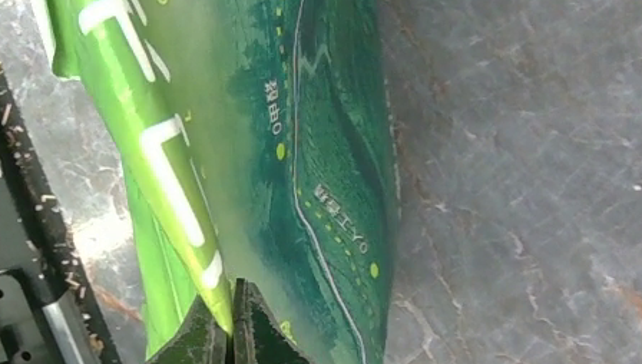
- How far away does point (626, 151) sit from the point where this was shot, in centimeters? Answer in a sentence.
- Looking through the camera, point (626, 151) is about 32cm away.
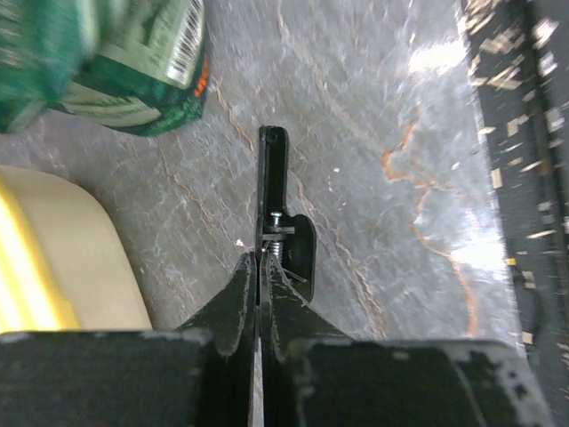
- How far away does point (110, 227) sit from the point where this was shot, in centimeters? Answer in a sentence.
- Looking through the camera, point (110, 227) is about 23cm away.
